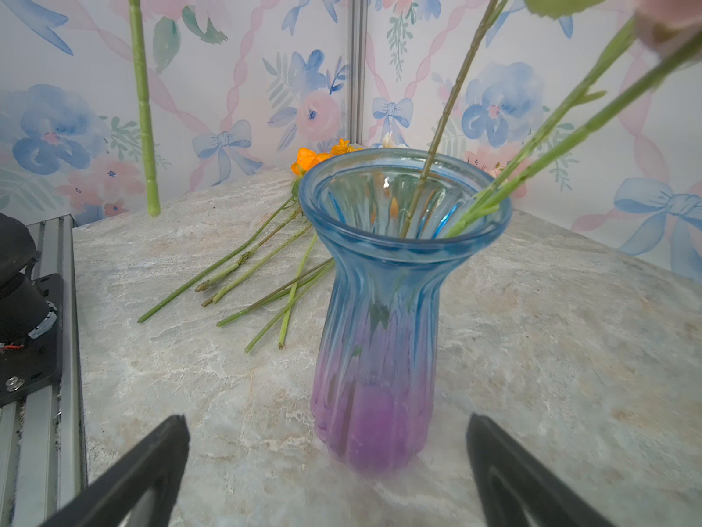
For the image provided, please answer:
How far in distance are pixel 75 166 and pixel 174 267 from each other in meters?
0.321

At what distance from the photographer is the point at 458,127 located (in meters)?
0.660

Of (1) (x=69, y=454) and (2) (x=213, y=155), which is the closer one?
(1) (x=69, y=454)

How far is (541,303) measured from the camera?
1.334 feet

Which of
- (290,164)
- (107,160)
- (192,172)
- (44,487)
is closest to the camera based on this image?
(44,487)

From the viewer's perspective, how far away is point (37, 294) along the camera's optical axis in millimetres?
327

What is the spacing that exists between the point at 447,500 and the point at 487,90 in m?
0.630

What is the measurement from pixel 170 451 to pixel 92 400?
1.008 feet

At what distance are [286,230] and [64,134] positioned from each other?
436 mm

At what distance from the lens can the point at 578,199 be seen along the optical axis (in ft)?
1.779

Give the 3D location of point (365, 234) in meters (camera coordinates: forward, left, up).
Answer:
(0.116, -0.005, 0.010)

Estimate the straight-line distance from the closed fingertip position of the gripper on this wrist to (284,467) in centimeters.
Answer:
19.9

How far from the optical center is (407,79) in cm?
71.6

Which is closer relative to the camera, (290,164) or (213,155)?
(213,155)

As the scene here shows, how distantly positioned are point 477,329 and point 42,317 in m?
0.528

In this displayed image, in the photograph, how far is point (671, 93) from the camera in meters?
0.427

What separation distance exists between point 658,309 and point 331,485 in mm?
451

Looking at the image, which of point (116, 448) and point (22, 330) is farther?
point (22, 330)

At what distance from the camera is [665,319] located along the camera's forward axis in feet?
1.297

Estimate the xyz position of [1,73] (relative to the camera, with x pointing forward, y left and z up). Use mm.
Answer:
(414, 546, 279)

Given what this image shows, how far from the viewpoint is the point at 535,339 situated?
1.189 ft

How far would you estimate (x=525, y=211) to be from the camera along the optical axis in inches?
24.17

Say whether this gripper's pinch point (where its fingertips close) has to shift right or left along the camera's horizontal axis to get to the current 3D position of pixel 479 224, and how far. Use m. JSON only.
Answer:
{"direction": "right", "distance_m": 0.064}

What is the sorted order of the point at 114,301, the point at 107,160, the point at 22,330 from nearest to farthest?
the point at 22,330 → the point at 114,301 → the point at 107,160

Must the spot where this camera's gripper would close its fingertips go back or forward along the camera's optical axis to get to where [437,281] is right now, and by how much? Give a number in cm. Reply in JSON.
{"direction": "forward", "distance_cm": 5.4}

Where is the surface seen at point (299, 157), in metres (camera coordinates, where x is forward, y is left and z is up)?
(0.656, 0.119, 0.224)

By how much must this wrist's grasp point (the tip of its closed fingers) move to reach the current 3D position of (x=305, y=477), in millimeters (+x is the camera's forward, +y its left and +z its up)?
(152, 30, -118)
